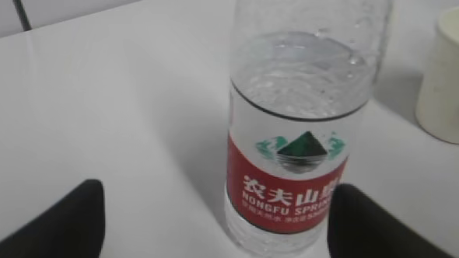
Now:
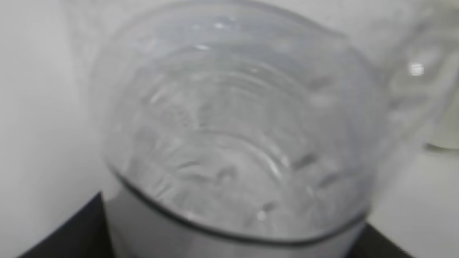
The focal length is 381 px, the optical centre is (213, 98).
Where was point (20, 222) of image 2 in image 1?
[148, 154]
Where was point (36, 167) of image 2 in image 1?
[156, 124]
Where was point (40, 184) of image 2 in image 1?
[159, 134]
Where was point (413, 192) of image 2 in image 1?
[413, 164]
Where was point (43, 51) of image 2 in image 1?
[156, 52]
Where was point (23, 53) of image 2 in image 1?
[144, 53]
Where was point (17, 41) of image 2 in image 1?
[139, 44]
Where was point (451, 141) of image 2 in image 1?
[450, 132]
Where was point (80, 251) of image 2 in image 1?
on the gripper
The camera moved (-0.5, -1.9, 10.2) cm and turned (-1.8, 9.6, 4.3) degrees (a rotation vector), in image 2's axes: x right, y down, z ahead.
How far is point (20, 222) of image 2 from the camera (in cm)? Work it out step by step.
Match in image 1: (148, 154)
Lens distortion: small
With the camera's turn undone = (148, 154) rotated by (1.8, -9.6, -4.3) degrees = (84, 151)
Shift in y = 151 - 222 = -71 px
Pixels from centre = 151 - 98 = 53 px
Depth = (focal length * move down - pixels from centre * move ahead) / shift = (381 * (-1.9) - 53 * 10.2) / (-71) = (-723.9 - 540.6) / (-71) = -1264.5 / (-71) = 17.8 cm
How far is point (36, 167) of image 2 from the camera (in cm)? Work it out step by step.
Match in image 1: (156, 124)
Lens distortion: small
With the camera's turn undone = (156, 124) rotated by (1.8, -9.6, -4.3) degrees = (90, 120)
Shift in x = 90 - 36 = 54 px
Pixels from centre = 90 - 213 = -123 px
Depth = (focal length * move right - pixels from centre * move ahead) / shift = (381 * (-0.5) - (-123) * 10.2) / 54 = (-190.5 - (-1254.6)) / 54 = 1064.1 / 54 = 19.7 cm
